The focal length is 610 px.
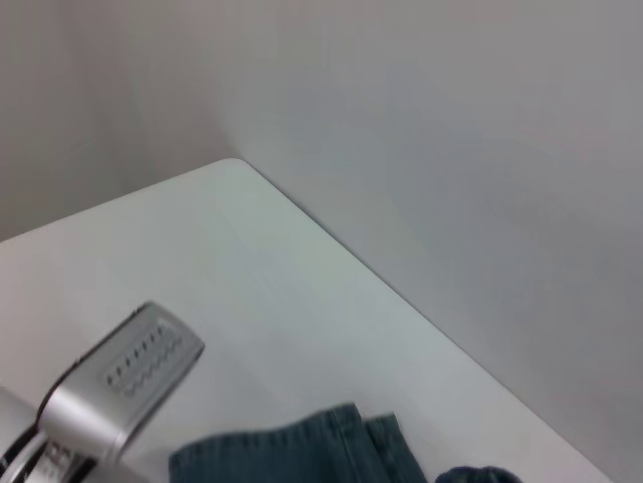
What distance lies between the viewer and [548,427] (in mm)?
527

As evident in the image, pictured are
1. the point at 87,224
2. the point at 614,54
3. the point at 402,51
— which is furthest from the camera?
the point at 87,224

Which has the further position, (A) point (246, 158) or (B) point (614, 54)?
(A) point (246, 158)

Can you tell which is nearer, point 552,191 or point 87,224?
point 552,191

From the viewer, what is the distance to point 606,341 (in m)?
0.435

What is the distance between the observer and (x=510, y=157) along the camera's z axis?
1.432 ft

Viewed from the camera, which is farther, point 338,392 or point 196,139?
point 196,139

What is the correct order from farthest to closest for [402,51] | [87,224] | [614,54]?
[87,224] → [402,51] → [614,54]

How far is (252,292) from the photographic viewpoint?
66.1 centimetres

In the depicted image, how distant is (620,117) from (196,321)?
0.440m

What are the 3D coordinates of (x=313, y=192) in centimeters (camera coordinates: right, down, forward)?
(-1.7, -6.0, 71.9)

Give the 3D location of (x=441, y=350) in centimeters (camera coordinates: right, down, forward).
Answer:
(11.0, 10.4, 59.2)

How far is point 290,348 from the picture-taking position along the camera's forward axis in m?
0.599

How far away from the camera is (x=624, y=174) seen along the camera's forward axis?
0.367 metres

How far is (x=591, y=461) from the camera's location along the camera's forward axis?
50.0cm

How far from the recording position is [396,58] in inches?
19.30

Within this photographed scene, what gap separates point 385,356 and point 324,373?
6.2 cm

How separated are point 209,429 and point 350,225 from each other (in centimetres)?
26.6

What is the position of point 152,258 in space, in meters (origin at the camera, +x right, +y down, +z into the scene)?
(-0.205, 0.018, 0.711)

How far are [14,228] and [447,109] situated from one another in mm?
1033

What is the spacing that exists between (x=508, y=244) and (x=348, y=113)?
0.207 meters

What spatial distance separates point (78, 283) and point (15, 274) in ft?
0.262

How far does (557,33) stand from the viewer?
0.363 metres
